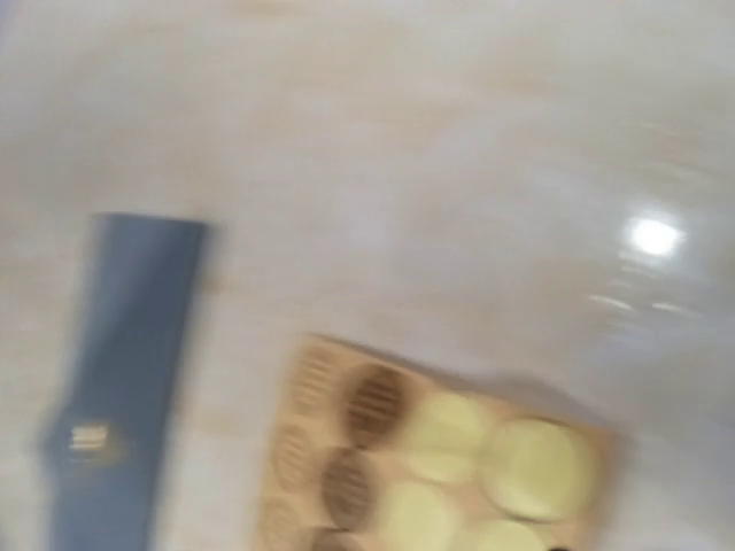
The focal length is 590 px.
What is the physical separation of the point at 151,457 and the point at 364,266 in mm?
150

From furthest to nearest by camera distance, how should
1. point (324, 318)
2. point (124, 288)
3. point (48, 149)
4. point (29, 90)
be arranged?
point (29, 90)
point (48, 149)
point (124, 288)
point (324, 318)

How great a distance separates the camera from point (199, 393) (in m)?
0.253

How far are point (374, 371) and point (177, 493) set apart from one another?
126mm

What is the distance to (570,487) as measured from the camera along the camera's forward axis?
0.479 feet

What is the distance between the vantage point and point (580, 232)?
0.531 feet

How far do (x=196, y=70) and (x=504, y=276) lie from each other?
8.46 inches

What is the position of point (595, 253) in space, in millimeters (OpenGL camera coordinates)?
(66, 6, -158)

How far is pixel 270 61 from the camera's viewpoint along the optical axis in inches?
10.35

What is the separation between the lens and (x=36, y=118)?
1.484 ft

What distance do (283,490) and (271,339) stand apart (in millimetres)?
59

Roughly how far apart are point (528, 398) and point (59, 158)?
1.254ft

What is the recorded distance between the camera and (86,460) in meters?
0.305

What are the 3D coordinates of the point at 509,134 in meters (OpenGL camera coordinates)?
(0.047, 0.045, -0.181)

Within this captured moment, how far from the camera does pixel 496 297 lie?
175mm

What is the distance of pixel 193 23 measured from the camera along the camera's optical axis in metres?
0.315

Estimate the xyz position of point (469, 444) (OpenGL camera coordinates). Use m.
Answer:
(0.031, -0.048, -0.162)

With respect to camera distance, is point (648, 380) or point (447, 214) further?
point (447, 214)

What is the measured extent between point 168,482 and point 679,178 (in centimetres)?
24.1

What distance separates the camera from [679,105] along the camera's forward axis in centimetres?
14.9

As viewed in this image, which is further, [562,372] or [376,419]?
[376,419]

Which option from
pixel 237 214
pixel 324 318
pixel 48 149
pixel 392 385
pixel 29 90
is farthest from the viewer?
pixel 29 90

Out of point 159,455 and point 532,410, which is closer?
point 532,410
